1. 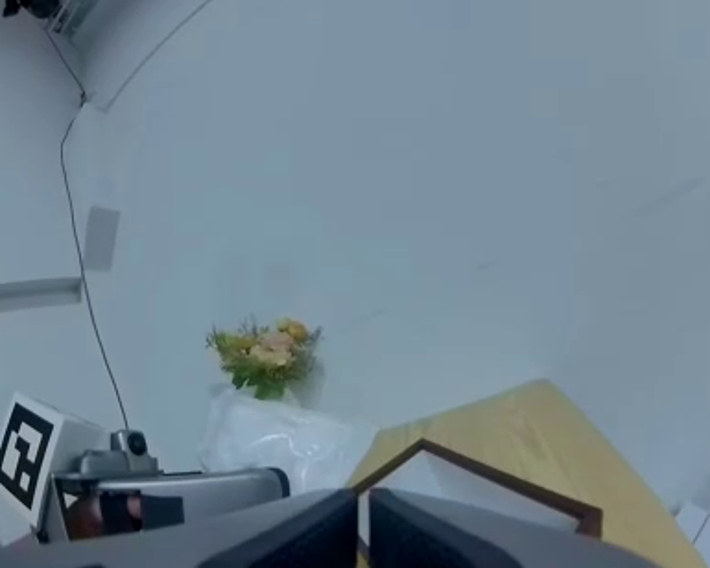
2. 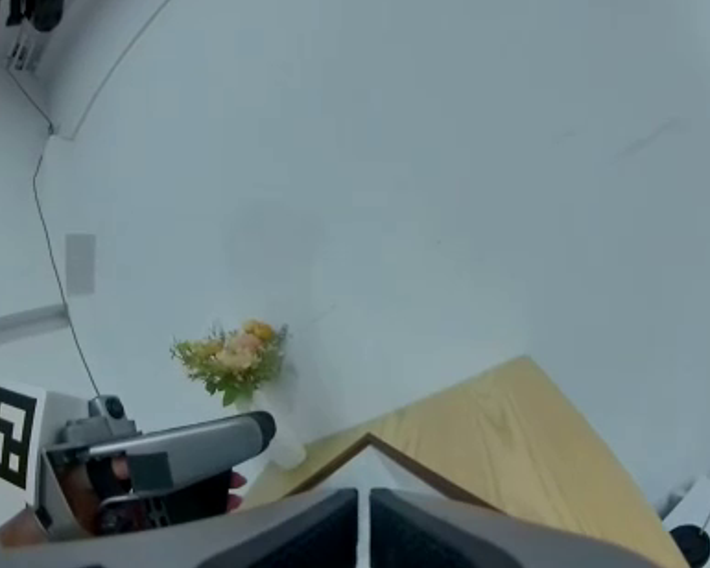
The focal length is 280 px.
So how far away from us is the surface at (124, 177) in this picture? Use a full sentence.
In this image, the depth of the surface at (124, 177) is roughly 66.6 centimetres.
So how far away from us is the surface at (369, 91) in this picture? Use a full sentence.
The surface at (369, 91) sits 47.7 centimetres from the camera.
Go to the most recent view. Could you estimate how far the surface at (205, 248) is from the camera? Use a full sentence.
The depth of the surface at (205, 248) is 58.3 centimetres.
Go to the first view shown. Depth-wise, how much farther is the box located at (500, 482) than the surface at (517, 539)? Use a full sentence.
Compared with the surface at (517, 539), the box located at (500, 482) is farther from the lens by 11.8 centimetres.
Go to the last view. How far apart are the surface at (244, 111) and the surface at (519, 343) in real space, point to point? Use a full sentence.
The distance from the surface at (244, 111) to the surface at (519, 343) is 69.5 centimetres.
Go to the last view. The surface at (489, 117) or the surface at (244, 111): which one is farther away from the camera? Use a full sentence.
Comparing how far the surface at (489, 117) and the surface at (244, 111) are from the camera, the farther is the surface at (244, 111).
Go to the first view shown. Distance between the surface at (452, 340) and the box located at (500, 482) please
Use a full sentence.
Measured point to point, the surface at (452, 340) and the box located at (500, 482) are 32.4 centimetres apart.
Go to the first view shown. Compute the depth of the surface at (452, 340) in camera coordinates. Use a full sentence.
The surface at (452, 340) sits 47.9 centimetres from the camera.
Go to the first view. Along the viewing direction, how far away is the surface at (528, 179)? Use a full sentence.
By my estimate, the surface at (528, 179) is 44.9 centimetres from the camera.
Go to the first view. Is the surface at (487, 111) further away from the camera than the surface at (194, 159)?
Nope
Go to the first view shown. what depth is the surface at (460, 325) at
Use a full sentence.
The surface at (460, 325) lies at roughly 47.6 centimetres from the camera.
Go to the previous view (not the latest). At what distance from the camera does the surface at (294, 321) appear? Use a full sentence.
Measured from the camera, the surface at (294, 321) is 54.3 centimetres away.
